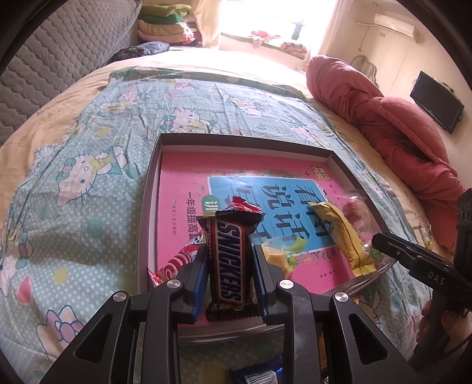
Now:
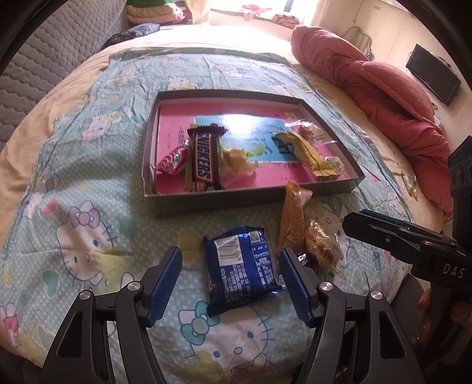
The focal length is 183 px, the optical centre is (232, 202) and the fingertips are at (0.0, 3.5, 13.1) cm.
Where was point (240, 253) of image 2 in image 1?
out of view
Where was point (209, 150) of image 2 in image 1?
[239, 262]
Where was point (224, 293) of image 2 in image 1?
out of view
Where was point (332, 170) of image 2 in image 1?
[371, 265]
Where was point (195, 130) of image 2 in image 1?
[213, 218]
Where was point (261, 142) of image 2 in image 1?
[296, 220]
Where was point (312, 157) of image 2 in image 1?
[354, 248]
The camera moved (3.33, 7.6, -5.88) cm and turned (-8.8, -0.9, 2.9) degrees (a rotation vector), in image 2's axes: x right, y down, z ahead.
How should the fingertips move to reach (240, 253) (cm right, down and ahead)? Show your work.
In image 1: out of view, so can't triangulate
Estimated depth ≈ 15.3 cm
Right of the camera = (x - centre x) × depth / focal length = (240 - 232) × 15.3 / 183 = 0.7 cm
Down from the camera = (y - centre y) × depth / focal length = (253 - 202) × 15.3 / 183 = 4.3 cm
Offset = (right, down, depth) - fingertips = (0.7, 4.3, 15.3) - (0.0, 3.5, 13.1) = (0.7, 0.8, 2.2) cm
Between the fingers? no
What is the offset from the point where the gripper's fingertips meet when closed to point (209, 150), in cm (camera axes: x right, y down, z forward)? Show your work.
In image 1: (239, 262)
Lens distortion: small
Corrected for the turn = (239, 262) rotated by (8.8, 0.9, -2.9) degrees = (244, 232)
Disparity in y = 232 - 150 = 82 px
Pixels from centre = 232 - 202 = 30 px
Depth = (focal length × move down - pixels from centre × move ahead) / disparity = (183 × 7.6 - 30 × (-5.88)) / 82 = (1390.8 - (-176.4)) / 82 = 1567.2 / 82 = 19.1 cm
Right of the camera ≈ -2.5 cm
Down from the camera ≈ -5.7 cm
Offset = (right, down, depth) - fingertips = (-2.5, -5.7, 19.1) - (0.0, 3.5, 13.1) = (-2.5, -9.2, 6.0) cm
Between the fingers? no
